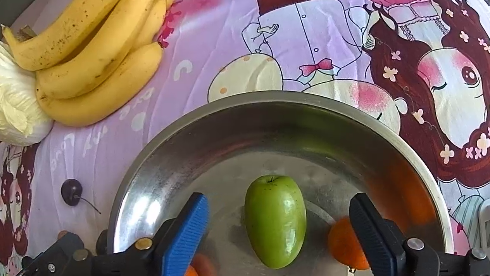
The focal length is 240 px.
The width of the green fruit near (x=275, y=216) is 0.035 m.
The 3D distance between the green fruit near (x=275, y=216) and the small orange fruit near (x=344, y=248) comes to 0.044 m.
